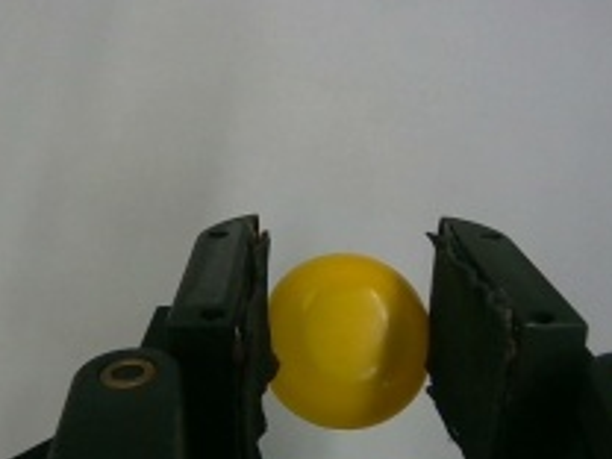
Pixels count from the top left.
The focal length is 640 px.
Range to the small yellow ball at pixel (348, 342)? 3.4 inches
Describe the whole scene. Two dark gripper jaws reach in from the bottom of the view, with a glossy, round yellow object between them. Their inner faces have rough, ragged edges. The background is a plain, pale grey surface with soft shading.
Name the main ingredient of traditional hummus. Chickpeas
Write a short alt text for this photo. A round yellow object sits between two dark gripper jaws against a plain pale background.
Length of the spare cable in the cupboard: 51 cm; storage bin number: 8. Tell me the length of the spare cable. 51 cm
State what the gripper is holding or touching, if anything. A shiny, round yellow object is between the gripper's jaws, apparently touching them.
